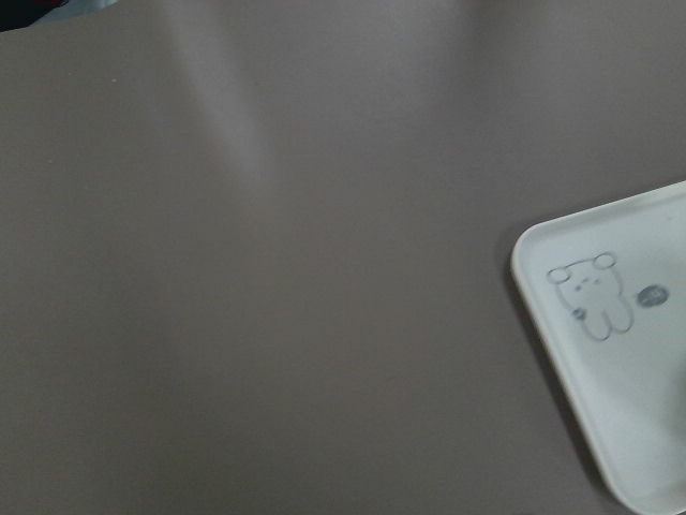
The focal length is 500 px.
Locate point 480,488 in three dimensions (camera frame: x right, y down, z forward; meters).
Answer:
(0.094, 0.157, 0.342)

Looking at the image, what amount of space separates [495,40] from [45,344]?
437 millimetres

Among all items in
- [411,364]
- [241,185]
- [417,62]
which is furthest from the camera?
[417,62]

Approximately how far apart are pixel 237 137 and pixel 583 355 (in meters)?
0.314

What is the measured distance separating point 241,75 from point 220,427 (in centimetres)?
27.7

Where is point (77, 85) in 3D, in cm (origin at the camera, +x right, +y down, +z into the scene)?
(-21.4, -14.1, 40.1)

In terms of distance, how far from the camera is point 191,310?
0.360 meters

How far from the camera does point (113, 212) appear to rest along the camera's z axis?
1.229 ft

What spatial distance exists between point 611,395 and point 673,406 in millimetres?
48

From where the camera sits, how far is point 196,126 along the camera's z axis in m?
0.399

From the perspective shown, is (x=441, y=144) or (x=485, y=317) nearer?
(x=485, y=317)

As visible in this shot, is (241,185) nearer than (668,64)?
Yes

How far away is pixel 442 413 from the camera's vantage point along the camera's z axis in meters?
0.353

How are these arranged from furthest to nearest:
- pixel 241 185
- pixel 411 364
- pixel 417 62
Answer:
pixel 417 62 > pixel 241 185 > pixel 411 364

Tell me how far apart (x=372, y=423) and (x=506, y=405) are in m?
0.098

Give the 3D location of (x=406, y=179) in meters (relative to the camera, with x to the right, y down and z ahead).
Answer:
(0.051, -0.065, 0.399)

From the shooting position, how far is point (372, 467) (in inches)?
13.41

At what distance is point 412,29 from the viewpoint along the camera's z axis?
438mm

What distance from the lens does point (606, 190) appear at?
0.409 metres

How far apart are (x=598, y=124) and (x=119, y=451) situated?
0.450m

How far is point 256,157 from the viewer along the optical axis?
1.296 ft

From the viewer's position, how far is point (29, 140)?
385 mm
